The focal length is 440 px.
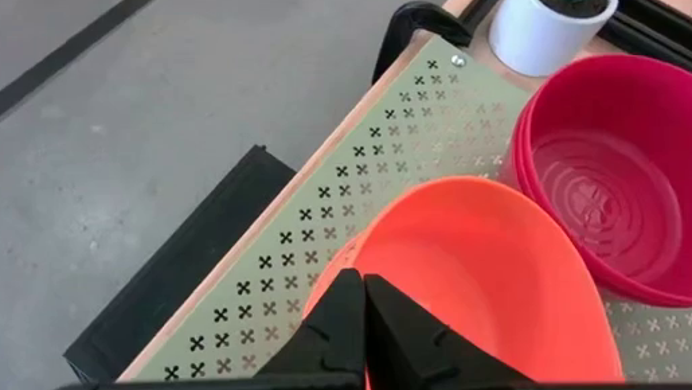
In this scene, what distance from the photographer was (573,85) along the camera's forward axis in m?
0.22

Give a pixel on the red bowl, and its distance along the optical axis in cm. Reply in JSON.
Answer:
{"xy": [633, 171], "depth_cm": 25.0}

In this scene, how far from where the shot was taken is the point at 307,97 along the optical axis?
4.722 ft

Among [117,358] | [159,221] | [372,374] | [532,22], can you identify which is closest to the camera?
[372,374]

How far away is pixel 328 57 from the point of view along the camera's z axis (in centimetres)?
152.6

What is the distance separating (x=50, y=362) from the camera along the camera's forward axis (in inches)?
40.03

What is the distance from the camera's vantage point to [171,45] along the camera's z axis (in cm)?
148.3

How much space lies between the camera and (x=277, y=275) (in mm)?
210

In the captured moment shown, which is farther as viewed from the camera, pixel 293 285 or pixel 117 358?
pixel 117 358

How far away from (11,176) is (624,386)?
1546 mm

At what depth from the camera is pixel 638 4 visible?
0.50 meters

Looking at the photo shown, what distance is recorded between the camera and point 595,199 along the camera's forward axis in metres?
0.24

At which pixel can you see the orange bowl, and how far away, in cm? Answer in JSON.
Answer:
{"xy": [484, 279], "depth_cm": 19.3}

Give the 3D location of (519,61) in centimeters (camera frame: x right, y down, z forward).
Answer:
(17.9, -13.8, 46.4)

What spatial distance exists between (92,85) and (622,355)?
156.9cm

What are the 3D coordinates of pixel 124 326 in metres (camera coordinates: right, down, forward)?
(-0.327, 0.193, 0.616)

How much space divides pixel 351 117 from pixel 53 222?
123.0 centimetres

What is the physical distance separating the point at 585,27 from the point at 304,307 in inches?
14.96

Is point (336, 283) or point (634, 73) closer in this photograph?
point (336, 283)

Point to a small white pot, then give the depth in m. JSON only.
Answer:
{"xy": [554, 18], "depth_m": 0.416}
